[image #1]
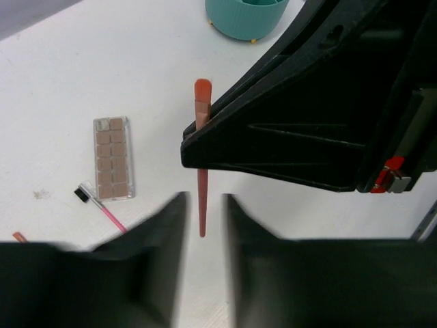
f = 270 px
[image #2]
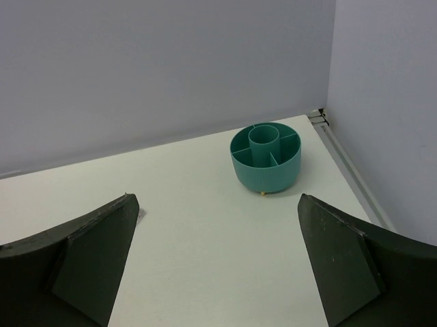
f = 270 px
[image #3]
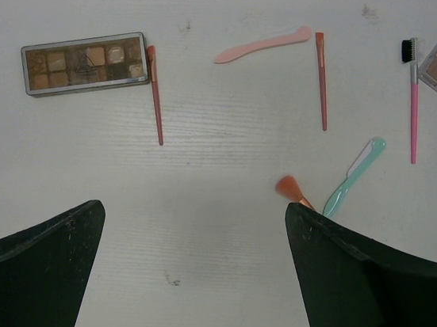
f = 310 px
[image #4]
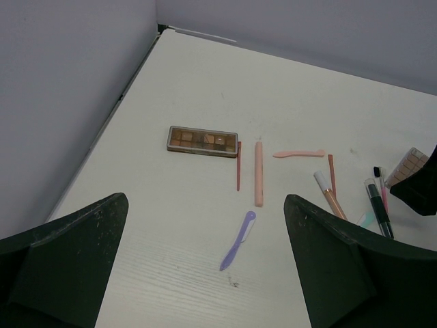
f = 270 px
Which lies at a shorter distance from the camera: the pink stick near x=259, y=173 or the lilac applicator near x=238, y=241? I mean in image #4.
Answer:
The lilac applicator is closest.
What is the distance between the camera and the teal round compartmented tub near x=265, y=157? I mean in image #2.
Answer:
I'd estimate 21.6 inches.
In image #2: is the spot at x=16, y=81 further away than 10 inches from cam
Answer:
Yes.
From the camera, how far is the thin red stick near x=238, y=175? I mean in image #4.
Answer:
That's 18.5 inches.
